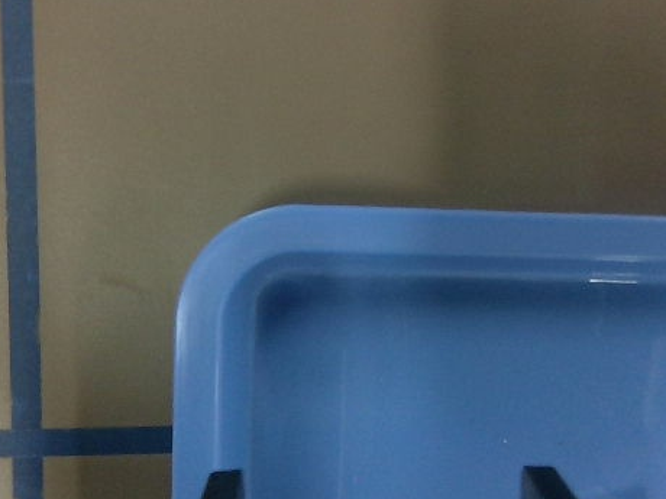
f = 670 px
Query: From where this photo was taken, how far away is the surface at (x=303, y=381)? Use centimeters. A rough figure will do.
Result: around 24cm
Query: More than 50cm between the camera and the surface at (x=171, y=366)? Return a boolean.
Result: false
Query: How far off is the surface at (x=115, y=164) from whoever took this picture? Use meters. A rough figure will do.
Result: around 0.22m
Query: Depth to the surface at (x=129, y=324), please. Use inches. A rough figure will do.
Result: around 9in
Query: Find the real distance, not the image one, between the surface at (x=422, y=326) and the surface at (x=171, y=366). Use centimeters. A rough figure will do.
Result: around 9cm
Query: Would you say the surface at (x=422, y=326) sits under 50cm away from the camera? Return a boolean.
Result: true
